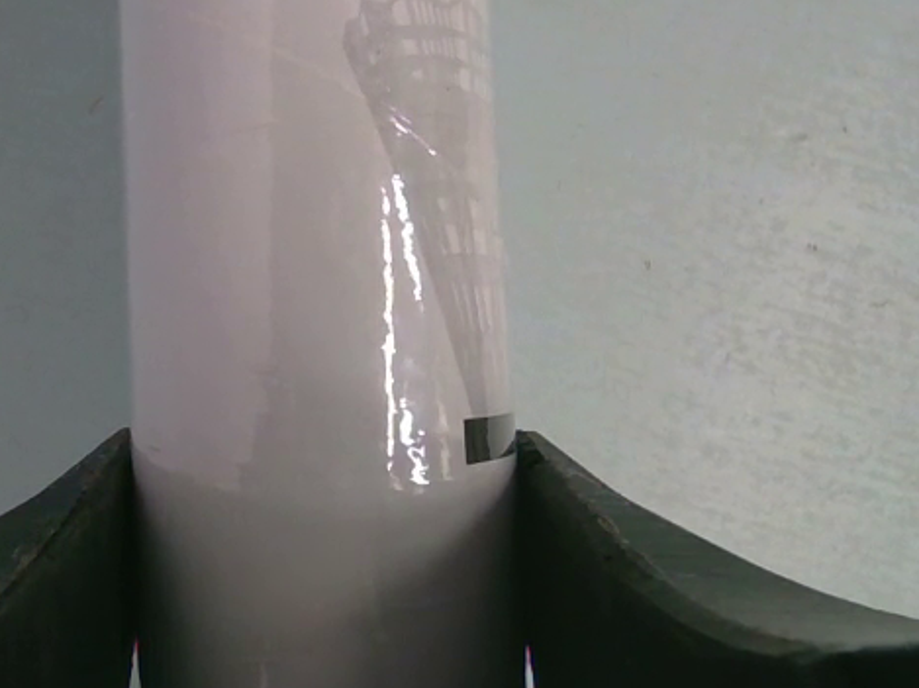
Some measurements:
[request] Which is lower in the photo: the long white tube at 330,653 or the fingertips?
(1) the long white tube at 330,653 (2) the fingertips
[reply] 1
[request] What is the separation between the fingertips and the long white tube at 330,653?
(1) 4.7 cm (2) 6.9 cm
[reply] 1
